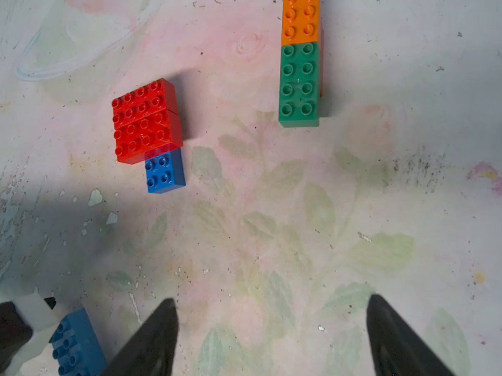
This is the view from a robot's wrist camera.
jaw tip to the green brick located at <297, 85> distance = 6.7 inches
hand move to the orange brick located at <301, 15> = right 1.2 inches, up 3.0 inches, forward 7.9 inches
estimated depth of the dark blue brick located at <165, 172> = 10.9 inches
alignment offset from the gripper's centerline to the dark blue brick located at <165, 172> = left 4.0 inches, down 2.2 inches
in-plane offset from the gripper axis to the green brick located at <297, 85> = right 1.0 inches, up 1.1 inches
